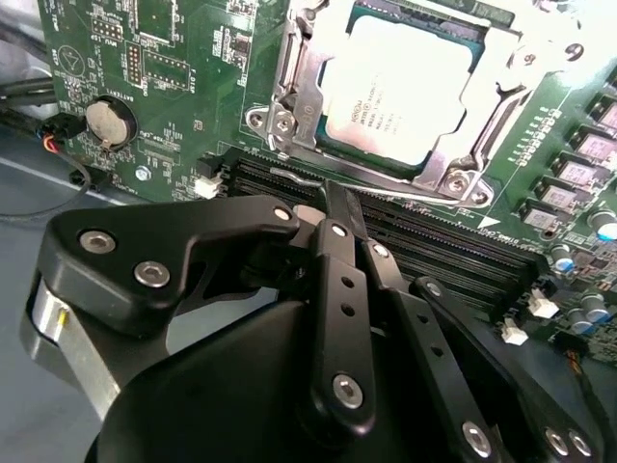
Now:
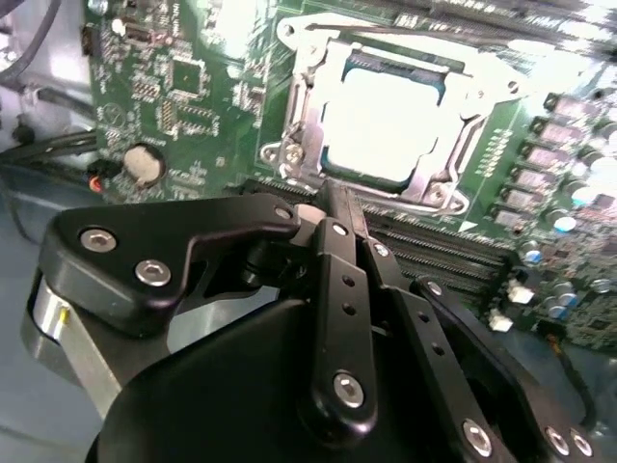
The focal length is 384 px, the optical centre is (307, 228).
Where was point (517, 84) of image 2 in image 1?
[580, 48]
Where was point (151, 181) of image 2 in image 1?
[119, 144]
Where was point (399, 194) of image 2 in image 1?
[410, 180]
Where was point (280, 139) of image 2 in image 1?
[268, 102]
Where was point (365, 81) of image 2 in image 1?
[378, 33]
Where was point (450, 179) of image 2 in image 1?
[475, 167]
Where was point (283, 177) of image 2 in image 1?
[272, 149]
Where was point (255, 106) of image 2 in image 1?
[240, 58]
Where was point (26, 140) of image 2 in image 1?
out of view
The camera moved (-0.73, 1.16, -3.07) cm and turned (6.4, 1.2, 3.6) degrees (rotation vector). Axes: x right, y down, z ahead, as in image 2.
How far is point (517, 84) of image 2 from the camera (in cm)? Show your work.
Same point in image 1: (580, 48)
Lens distortion: small
Without the rotation = (580, 48) rotated by (-6.4, -1.2, -3.6) degrees = (546, 85)
Disparity in x = 546 - 517 = 29 px
Pixels from centre = 546 - 307 = 239 px
Depth = (focal length * move right - pixels from centre * move ahead) / disparity = (384 * (-0.73) - 239 * (-3.07)) / 29 = (-280.32 - (-733.73)) / 29 = 453.41 / 29 = 15.6 cm
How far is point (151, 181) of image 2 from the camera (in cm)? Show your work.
Same point in image 1: (119, 144)
Lens distortion: small
Without the rotation = (119, 144) rotated by (-6.4, -1.2, -3.6) degrees = (109, 199)
Disparity in x = 109 - 151 = -42 px
Pixels from centre = 109 - 307 = -198 px
Depth = (focal length * move right - pixels from centre * move ahead) / disparity = (384 * (-0.73) - (-198) * (-3.07)) / (-42) = (-280.32 - 607.86) / (-42) = -888.18 / (-42) = 21.1 cm
